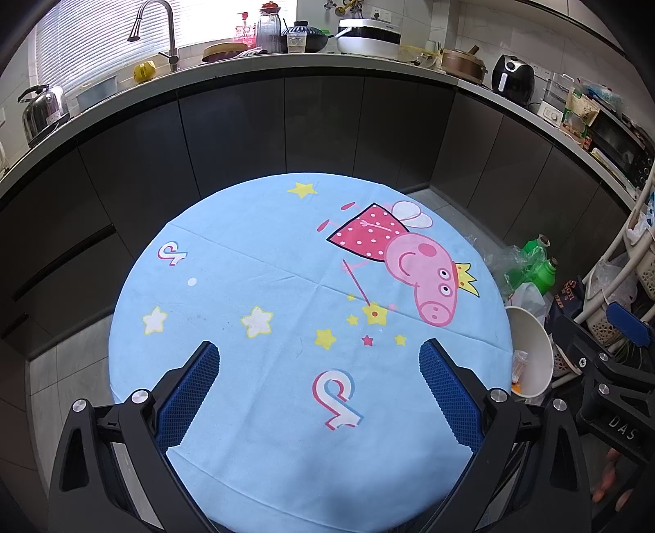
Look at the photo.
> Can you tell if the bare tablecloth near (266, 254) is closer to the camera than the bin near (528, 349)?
Yep.
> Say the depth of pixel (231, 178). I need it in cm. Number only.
79.9
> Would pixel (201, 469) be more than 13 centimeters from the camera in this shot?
Yep.
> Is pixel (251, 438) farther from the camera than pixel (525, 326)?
Nope.
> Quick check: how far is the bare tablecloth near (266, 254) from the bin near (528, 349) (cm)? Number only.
58.3
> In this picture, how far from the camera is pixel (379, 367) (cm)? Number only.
24.7
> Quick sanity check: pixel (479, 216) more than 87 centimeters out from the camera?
Yep.
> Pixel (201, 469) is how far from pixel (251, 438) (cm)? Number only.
6.5
